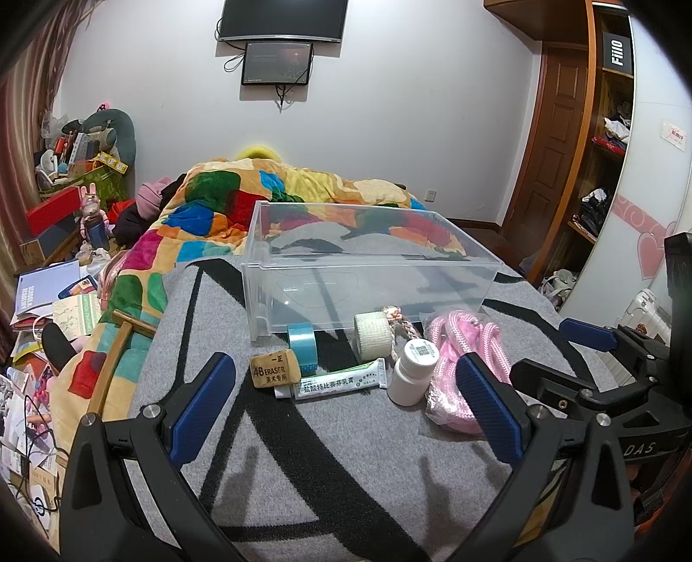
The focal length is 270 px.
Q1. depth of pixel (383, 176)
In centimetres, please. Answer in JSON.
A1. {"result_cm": 181.3}

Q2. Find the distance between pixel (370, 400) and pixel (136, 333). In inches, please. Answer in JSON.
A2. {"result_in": 14.9}

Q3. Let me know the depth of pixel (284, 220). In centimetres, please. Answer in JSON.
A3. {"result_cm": 32.5}

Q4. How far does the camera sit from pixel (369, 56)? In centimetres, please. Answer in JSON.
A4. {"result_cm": 123.1}

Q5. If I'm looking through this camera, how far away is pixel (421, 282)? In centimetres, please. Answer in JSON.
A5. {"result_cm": 23.3}

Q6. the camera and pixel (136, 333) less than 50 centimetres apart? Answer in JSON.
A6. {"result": true}

